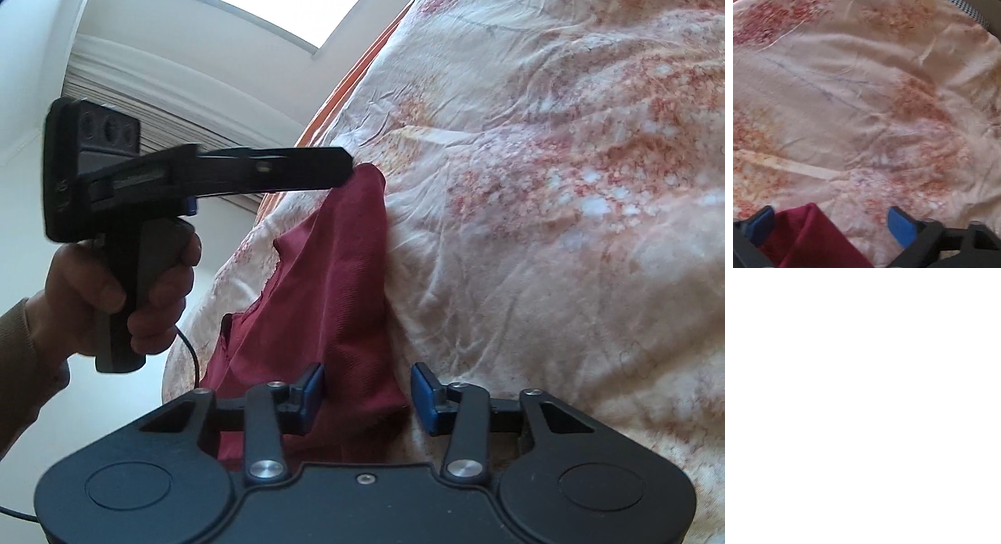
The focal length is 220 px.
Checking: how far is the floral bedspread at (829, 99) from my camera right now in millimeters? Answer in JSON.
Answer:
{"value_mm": 272}
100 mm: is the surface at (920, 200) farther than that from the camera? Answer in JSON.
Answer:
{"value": true}
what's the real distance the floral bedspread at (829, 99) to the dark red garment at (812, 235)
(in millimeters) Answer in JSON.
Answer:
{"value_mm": 169}
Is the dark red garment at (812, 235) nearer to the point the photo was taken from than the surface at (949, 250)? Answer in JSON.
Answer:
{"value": false}
